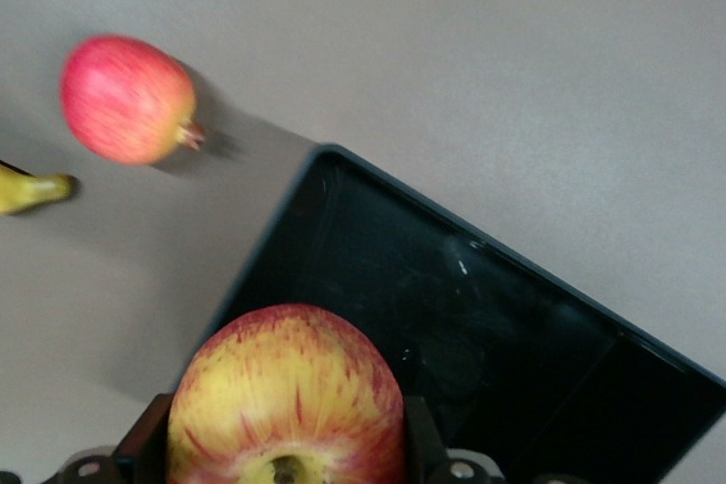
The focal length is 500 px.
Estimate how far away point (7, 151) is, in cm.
35.0
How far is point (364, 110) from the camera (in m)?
0.35
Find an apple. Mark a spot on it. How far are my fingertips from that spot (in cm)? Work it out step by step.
Where the fingertips would meet: pixel (289, 432), depth ≈ 16.4 cm
Apple: pixel (286, 418), depth ≈ 12.4 cm
Ahead = object depth - fingertip depth = 12.4 - 16.4 = -4.0 cm
Right of the fingertips ≈ 0.2 cm
Down from the fingertips ≈ -1.9 cm
Straight-line distance = sqrt(ahead^2 + right^2 + down^2) = sqrt((-4.0)^2 + 0.2^2 + (-1.9)^2) = 4.4 cm
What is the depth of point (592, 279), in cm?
39.3
